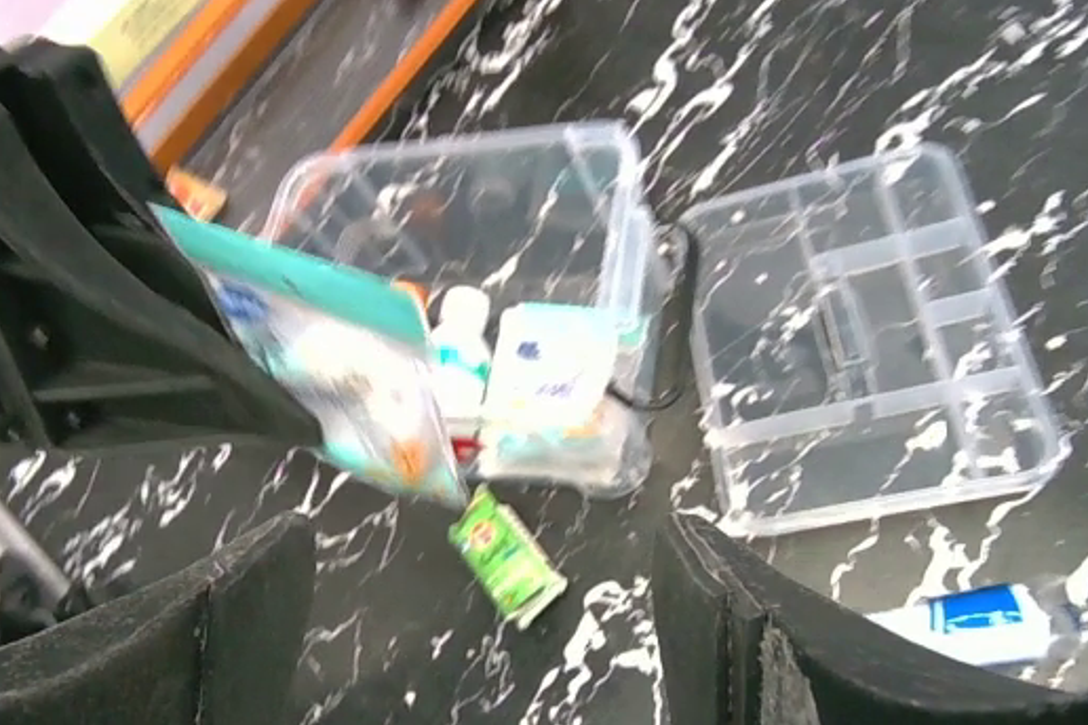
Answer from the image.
Horizontally speaking, is the lid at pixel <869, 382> between the white bottle at pixel <456, 340> and the right edge of the image? Return JSON.
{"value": "yes"}
Pushing it toward the image centre, which direction does the lid go: right or left? Return JSON.
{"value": "left"}
